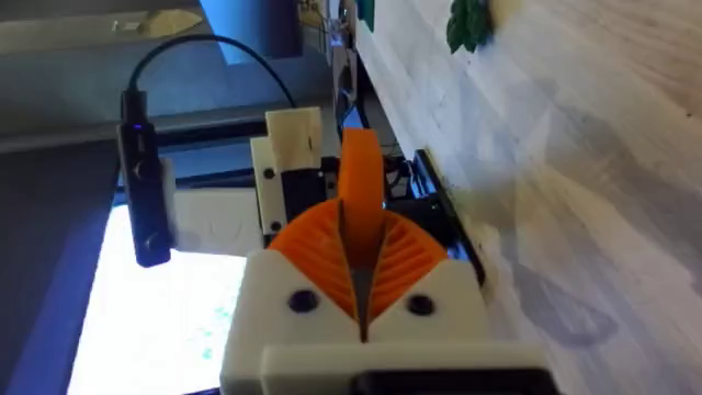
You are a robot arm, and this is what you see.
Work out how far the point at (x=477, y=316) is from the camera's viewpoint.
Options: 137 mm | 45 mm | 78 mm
137 mm
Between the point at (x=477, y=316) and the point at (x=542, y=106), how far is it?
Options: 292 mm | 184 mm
184 mm
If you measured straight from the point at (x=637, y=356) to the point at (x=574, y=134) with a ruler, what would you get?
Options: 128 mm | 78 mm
128 mm
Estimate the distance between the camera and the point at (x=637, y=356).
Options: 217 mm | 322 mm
217 mm
